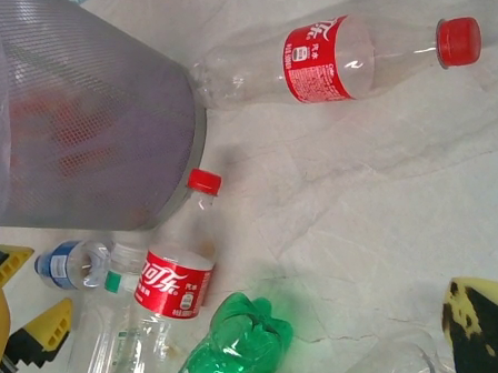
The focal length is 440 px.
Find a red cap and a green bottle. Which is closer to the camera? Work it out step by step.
Red cap: at (458, 33), depth ≈ 26.7 cm
Green bottle: at (246, 344), depth ≈ 31.4 cm
Compare the depths: 26.7 < 31.4
Answer: red cap
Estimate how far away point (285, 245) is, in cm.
36.8
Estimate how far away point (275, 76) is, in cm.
41.2
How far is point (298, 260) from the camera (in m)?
0.357
